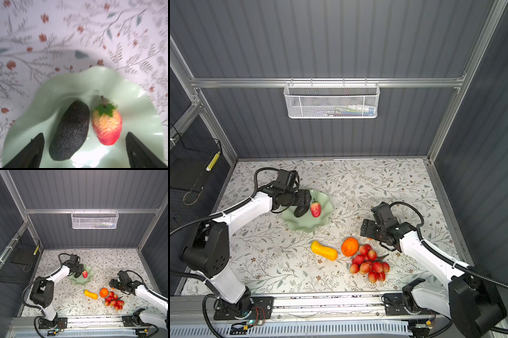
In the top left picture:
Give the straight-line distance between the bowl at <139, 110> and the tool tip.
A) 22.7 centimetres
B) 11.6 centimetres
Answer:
B) 11.6 centimetres
